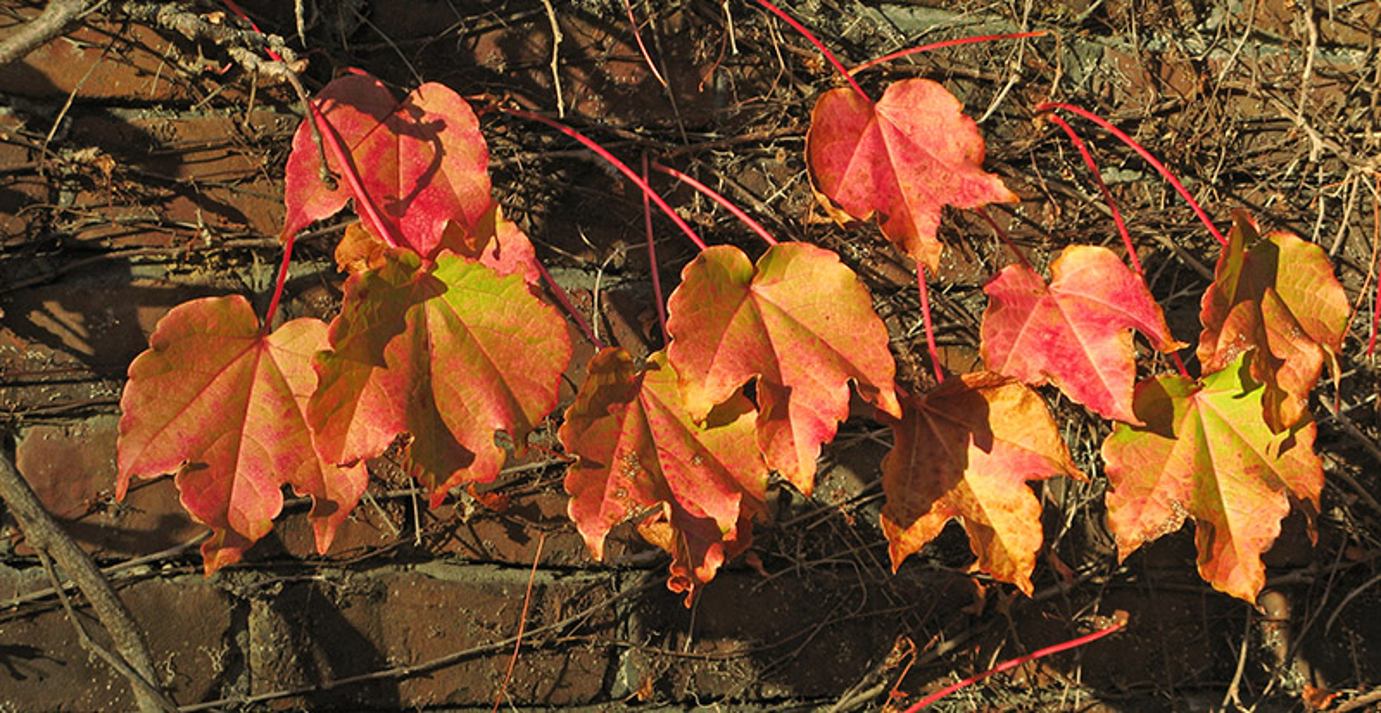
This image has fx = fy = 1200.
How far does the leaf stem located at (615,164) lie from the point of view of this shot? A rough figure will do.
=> 0.71 m
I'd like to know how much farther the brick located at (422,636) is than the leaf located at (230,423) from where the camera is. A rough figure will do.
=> 0.15 m
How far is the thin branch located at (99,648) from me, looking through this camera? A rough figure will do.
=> 0.61 m
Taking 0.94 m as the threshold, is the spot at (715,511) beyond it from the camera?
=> No
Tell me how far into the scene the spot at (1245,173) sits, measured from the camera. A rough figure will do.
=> 0.81 m
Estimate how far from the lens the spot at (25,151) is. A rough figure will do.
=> 0.69 m
